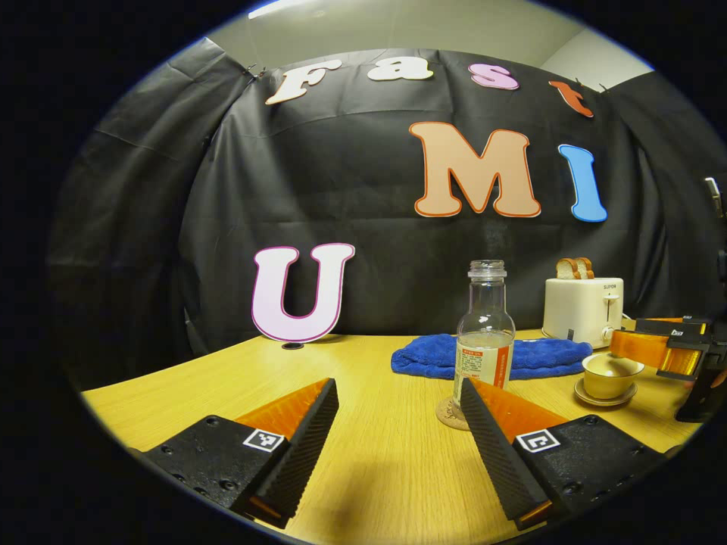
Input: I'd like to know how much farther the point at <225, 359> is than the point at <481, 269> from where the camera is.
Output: It's 225 millimetres farther away.
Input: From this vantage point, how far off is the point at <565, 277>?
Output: 409 millimetres or so.
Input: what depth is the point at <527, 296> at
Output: Somewhere near 526 millimetres.
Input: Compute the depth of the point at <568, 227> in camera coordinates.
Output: Looks like 487 millimetres.
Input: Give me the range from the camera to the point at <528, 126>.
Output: Approximately 502 millimetres.
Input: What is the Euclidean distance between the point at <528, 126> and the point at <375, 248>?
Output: Roughly 680 millimetres in a straight line.
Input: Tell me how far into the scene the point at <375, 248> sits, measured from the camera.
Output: 623 millimetres or so.
